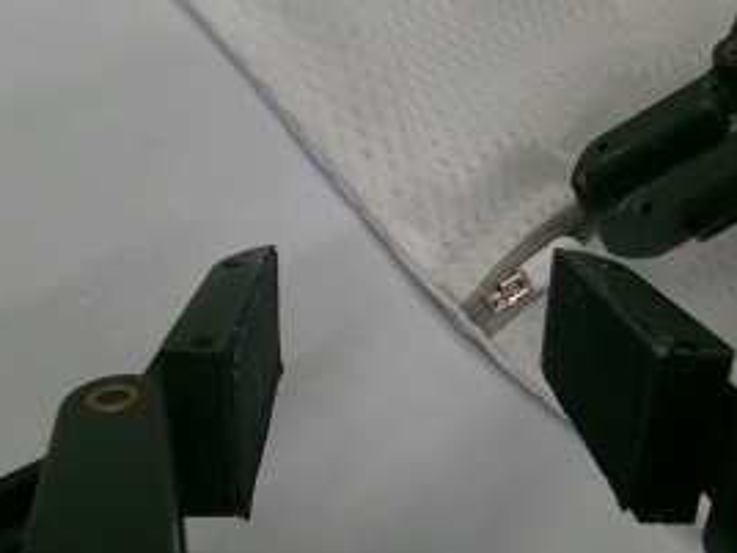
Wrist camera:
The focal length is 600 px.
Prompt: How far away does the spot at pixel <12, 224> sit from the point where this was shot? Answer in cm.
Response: about 13.5 centimetres

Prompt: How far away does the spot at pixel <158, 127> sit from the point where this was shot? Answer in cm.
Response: about 15.6 centimetres

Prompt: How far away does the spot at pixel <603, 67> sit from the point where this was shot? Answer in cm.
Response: about 21.4 centimetres

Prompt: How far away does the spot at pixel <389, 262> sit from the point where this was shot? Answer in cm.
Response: about 16.0 centimetres

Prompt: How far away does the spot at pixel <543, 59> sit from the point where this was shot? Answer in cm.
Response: about 20.7 centimetres

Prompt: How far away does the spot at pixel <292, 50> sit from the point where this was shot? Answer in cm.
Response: about 17.6 centimetres

